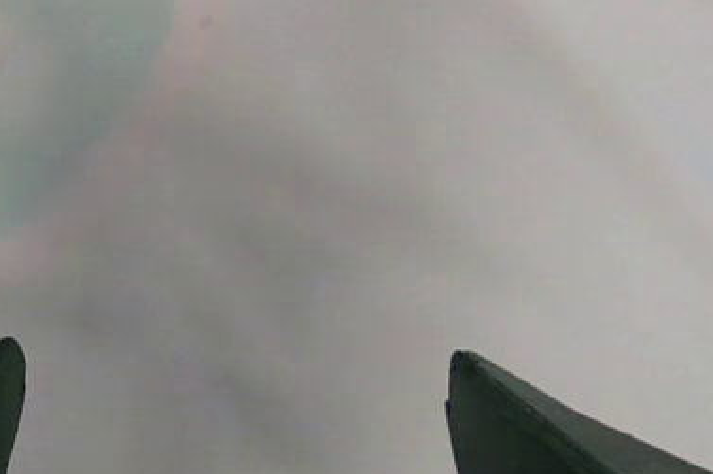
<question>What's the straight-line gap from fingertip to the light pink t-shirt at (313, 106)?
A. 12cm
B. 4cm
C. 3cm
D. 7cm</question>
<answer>A.</answer>
